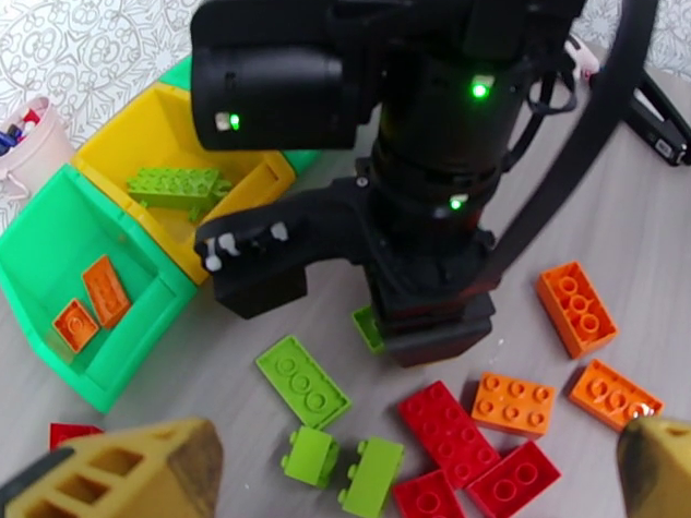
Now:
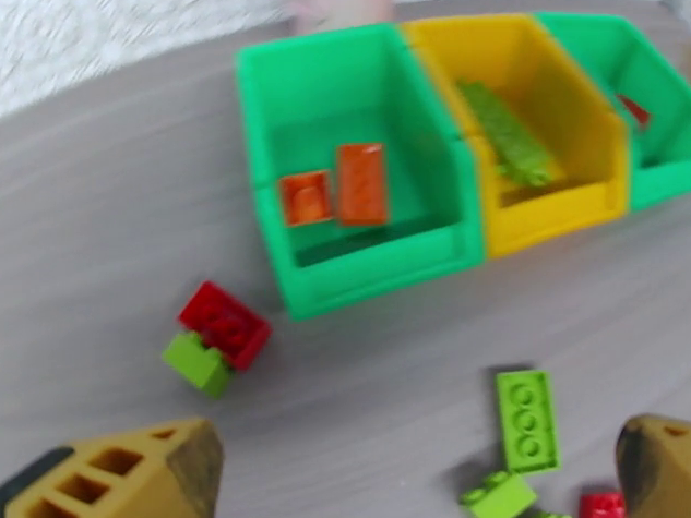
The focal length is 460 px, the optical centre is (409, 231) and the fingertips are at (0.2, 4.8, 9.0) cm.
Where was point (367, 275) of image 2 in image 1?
[123, 348]
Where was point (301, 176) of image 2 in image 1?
[62, 312]
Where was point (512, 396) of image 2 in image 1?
[278, 370]
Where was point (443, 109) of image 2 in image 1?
[109, 200]
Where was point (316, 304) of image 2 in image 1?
[105, 393]
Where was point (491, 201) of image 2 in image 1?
[165, 241]
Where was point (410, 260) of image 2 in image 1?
[142, 319]
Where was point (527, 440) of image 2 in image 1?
[310, 396]
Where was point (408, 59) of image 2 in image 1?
[82, 181]
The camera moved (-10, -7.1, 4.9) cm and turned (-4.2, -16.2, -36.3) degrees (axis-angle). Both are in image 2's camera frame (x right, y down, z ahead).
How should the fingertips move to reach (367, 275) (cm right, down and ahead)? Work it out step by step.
Match in image 1: (123, 348)
Lens distortion: too large to triangulate
Depth by eye ≈ 25.3 cm
Right of the camera = (x − centre x) × depth ÷ focal length = (367 − 409) × 25.3 ÷ 460 = -2.3 cm
Down from the camera = (y − centre y) × depth ÷ focal length = (275 − 231) × 25.3 ÷ 460 = 2.4 cm
From the fingertips = (right, down, depth) − fingertips = (-2.3, 2.4, 25.3) − (0.2, 4.8, 9.0) = (-2.5, -2.4, 16.3) cm
Between the fingers? no
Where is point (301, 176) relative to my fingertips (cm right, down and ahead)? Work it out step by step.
Match in image 1: (62, 312)
Lens distortion: too large to triangulate
Depth by eye ≈ 28.6 cm
Right of the camera ≈ -6.9 cm
Down from the camera ≈ -3.5 cm
From the fingertips = (right, down, depth) − fingertips = (-6.9, -3.5, 28.6) − (0.2, 4.8, 9.0) = (-7.1, -8.3, 19.6) cm
Between the fingers? no
